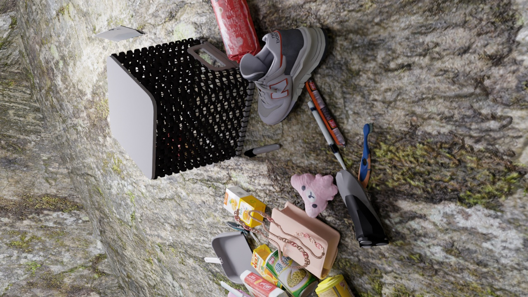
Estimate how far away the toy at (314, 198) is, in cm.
77.0
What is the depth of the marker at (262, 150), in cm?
90.1
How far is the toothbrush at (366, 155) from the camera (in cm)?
67.7
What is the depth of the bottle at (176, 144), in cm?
114.6
